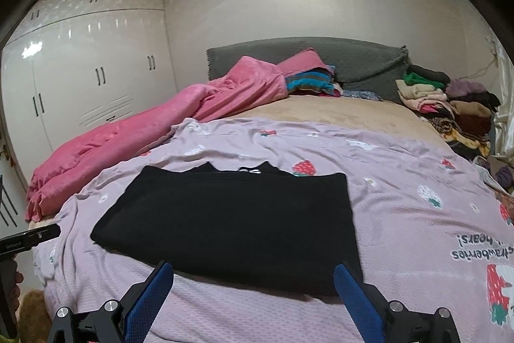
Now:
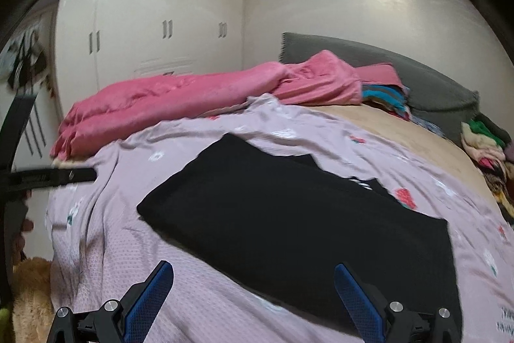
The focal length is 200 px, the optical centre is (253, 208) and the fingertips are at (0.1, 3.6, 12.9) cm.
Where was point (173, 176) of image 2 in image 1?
[109, 209]
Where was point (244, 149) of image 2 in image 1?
[156, 174]
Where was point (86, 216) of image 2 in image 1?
[60, 254]
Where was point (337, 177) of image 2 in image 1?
[231, 172]
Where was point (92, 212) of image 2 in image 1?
[64, 250]
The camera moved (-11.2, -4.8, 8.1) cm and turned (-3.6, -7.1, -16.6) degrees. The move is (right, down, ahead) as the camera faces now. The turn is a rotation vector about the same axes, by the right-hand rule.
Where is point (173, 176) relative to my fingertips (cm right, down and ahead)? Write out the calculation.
Same point in image 1: (109, 209)
Lens distortion: too large to triangulate
Depth by eye ≈ 27.2 cm
Right of the camera ≈ -11.7 cm
Down from the camera ≈ -4.7 cm
Offset = (right, down, depth) - fingertips = (-11.7, -4.7, 27.2) - (0.1, 3.6, 12.9) = (-11.8, -8.3, 14.3) cm
Between the fingers? no
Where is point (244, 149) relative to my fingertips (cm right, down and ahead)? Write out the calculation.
Same point in image 1: (156, 174)
Lens distortion: too large to triangulate
Depth by eye ≈ 32.4 cm
Right of the camera ≈ -1.5 cm
Down from the camera ≈ -9.9 cm
Offset = (right, down, depth) - fingertips = (-1.5, -9.9, 32.4) - (0.1, 3.6, 12.9) = (-1.6, -13.5, 19.5) cm
Between the fingers? no
